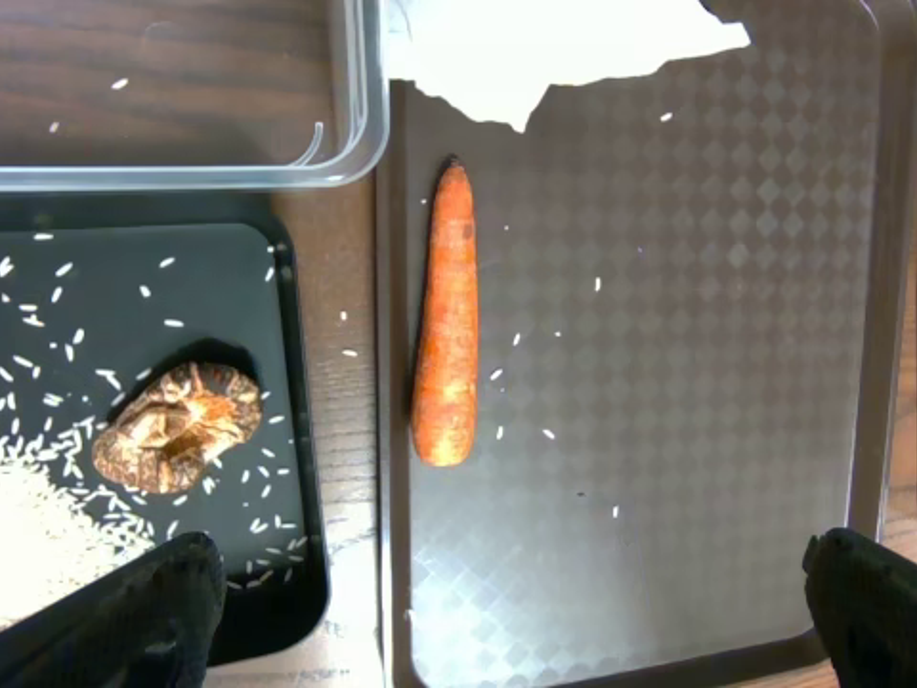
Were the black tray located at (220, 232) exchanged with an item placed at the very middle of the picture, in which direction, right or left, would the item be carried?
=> left
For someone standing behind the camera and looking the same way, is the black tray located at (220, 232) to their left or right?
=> left
